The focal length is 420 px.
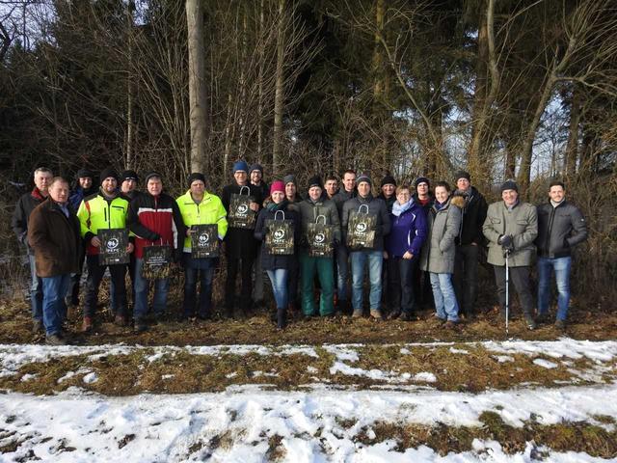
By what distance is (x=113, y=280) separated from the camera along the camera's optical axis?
620cm

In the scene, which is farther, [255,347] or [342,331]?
[342,331]

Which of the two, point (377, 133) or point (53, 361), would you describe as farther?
point (377, 133)

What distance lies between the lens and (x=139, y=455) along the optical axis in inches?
120

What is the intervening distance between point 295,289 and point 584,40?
910 cm

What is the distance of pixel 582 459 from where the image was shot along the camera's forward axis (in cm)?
309

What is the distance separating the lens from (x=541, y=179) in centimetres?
888

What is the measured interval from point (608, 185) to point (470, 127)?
10.2 ft

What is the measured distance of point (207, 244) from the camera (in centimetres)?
624

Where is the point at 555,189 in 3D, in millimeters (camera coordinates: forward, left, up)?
(6340, -3762, 638)

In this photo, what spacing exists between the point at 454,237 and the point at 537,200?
371cm

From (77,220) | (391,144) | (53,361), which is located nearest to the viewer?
(53,361)

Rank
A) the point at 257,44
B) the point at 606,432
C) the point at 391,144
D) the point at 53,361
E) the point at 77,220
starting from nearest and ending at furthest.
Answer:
the point at 606,432 → the point at 53,361 → the point at 77,220 → the point at 257,44 → the point at 391,144

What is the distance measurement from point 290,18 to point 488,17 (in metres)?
5.05

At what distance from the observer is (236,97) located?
8531mm

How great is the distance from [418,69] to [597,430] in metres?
10.5

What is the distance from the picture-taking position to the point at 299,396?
12.5 ft

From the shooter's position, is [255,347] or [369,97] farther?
[369,97]

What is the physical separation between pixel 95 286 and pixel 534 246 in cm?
665

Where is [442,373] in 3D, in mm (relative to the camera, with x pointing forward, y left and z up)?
(4398, -1419, -1501)

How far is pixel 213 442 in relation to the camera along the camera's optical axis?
3203 mm

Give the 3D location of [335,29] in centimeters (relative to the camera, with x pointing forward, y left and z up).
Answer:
(1320, -84, 639)

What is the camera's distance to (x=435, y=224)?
21.0 ft
